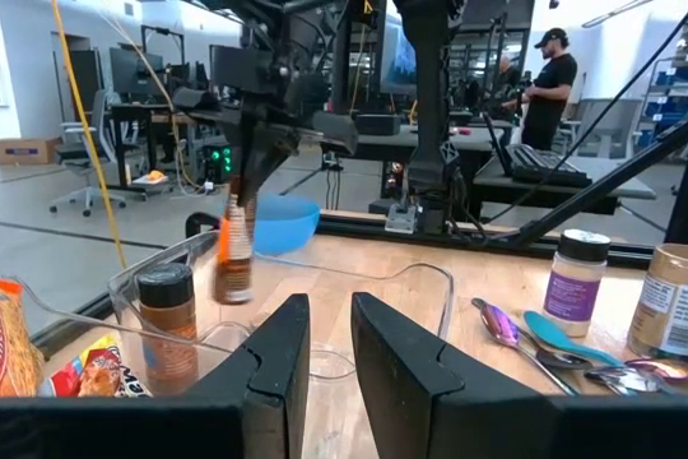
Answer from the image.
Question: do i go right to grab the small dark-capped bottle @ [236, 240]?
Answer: no

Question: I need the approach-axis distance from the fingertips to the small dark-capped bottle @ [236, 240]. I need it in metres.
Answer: 0.271 m

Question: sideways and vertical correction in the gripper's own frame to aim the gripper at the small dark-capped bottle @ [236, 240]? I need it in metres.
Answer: left: 0.061 m, then down: 0.085 m

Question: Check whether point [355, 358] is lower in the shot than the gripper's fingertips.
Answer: yes

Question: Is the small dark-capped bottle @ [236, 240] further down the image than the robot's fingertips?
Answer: no

